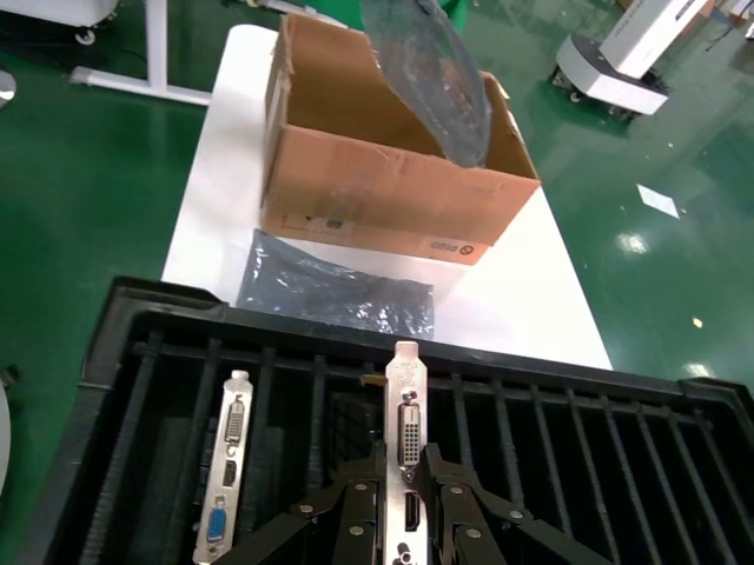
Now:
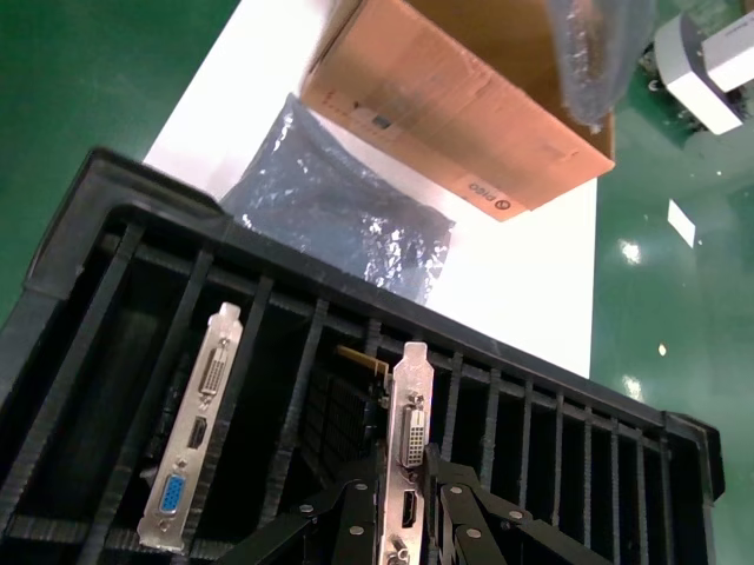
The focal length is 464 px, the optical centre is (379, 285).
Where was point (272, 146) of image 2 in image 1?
[252, 275]
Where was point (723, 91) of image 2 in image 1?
[637, 78]
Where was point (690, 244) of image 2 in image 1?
[676, 215]
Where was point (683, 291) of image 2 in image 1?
[691, 260]
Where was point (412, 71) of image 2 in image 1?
[341, 175]
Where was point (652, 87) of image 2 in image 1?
[574, 99]
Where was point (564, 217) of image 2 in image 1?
[529, 239]
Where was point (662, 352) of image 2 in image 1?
[699, 325]
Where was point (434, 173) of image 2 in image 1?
[396, 247]
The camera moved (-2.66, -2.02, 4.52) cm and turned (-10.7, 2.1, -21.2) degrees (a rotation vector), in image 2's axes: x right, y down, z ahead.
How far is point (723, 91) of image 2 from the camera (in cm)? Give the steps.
Match in image 1: (637, 78)
Lens distortion: small
Corrected for the turn = (637, 78) rotated by (10.7, -2.1, 21.2) degrees = (713, 89)
Parallax in x = 713 − 723 = -10 px
Pixels from centre = 713 − 379 = 334 px
Depth = (focal length × move right − pixels from centre × move ahead) / parallax = (464 × (-2.66) − 334 × 4.52) / (-10) = (-1234.24 − 1509.68) / (-10) = -2743.92 / (-10) = 274.4 cm
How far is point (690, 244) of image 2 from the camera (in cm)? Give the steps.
Match in image 1: (676, 215)
Lens distortion: small
Corrected for the turn = (676, 215) rotated by (10.7, -2.1, 21.2) degrees = (680, 239)
Parallax in x = 680 − 690 = -10 px
Pixels from centre = 680 − 379 = 301 px
Depth = (focal length × move right − pixels from centre × move ahead) / parallax = (464 × (-2.66) − 301 × 4.52) / (-10) = (-1234.24 − 1360.52) / (-10) = -2594.76 / (-10) = 259.5 cm
